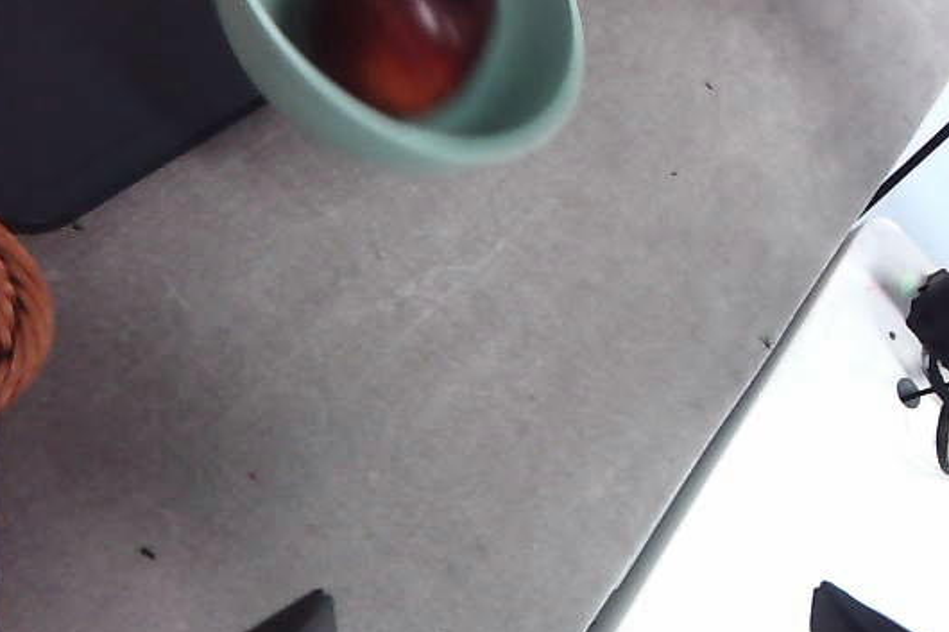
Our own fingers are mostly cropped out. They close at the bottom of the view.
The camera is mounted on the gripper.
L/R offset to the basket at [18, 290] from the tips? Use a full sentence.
Taken left-right from the claw, the basket is located 15.8 cm to the left.
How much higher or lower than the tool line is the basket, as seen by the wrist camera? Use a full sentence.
The TCP, moving up or down in the tool frame to center on the basket, needs to go 2.3 cm up.
